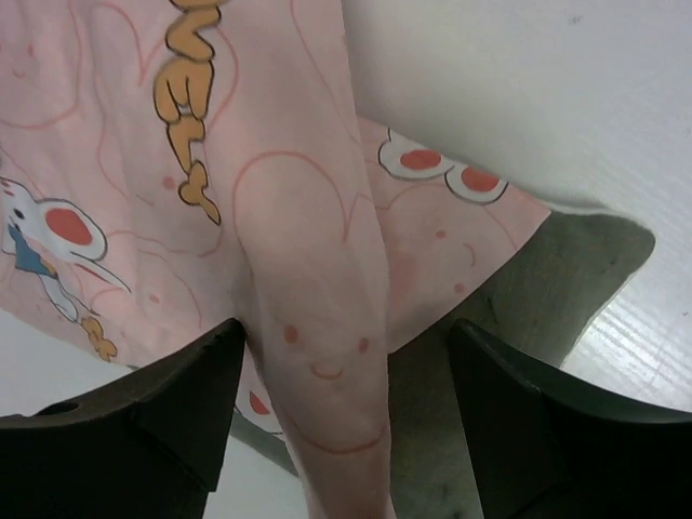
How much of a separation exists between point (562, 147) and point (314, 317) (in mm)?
142

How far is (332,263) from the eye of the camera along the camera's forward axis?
0.400 ft

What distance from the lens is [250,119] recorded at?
118 millimetres

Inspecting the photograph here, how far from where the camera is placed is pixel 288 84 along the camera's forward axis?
118 mm

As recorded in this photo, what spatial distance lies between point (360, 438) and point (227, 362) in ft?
0.15

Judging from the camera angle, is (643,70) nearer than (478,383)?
No

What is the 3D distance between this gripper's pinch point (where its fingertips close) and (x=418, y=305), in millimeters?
27

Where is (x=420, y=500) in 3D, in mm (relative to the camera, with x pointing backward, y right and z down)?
(-173, 28, 97)

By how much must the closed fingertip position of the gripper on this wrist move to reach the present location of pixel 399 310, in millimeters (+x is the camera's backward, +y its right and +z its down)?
(-2, 19, -6)

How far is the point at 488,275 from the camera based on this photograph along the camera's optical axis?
0.498 feet

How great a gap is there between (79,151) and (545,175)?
7.81 inches

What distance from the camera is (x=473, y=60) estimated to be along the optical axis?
0.20 meters

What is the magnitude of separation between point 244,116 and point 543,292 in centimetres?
11.7

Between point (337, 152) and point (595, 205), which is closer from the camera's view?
point (337, 152)

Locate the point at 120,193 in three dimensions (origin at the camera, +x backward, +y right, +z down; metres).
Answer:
(-0.165, -0.090, -0.027)

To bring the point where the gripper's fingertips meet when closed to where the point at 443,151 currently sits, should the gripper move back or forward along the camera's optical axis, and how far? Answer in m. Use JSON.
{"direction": "forward", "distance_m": 0.056}

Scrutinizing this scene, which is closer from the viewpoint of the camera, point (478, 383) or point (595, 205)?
point (478, 383)

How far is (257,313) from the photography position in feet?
0.43

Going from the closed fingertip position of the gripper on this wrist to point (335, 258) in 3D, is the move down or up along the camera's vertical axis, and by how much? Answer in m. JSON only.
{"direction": "up", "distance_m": 0.024}

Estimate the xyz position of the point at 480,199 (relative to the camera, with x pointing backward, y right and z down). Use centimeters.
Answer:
(-16.3, 5.0, -2.4)

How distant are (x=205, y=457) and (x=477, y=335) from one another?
81mm

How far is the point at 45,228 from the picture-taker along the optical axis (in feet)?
0.63

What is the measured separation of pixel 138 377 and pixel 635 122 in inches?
8.20

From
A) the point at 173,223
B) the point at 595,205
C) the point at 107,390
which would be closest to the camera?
the point at 107,390

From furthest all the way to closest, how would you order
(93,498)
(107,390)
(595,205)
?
(595,205)
(107,390)
(93,498)

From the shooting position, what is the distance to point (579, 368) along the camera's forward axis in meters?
0.20

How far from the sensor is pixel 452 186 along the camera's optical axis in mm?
166
